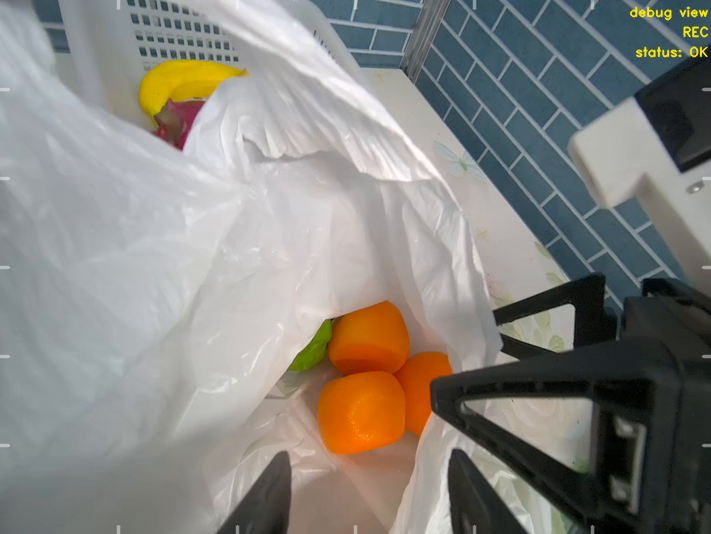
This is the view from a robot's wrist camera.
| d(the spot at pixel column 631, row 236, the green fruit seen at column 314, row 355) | 53.5 centimeters |
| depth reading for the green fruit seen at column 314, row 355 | 26.2 centimeters |
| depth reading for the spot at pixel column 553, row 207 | 54.9 centimeters |
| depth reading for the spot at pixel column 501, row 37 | 55.7 centimeters |
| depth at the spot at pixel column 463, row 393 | 11.4 centimeters |
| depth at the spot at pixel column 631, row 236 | 46.7 centimeters |
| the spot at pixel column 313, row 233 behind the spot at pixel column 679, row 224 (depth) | 7.5 centimeters |
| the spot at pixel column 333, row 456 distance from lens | 24.4 centimeters |
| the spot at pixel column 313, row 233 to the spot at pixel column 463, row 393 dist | 10.7 centimeters |
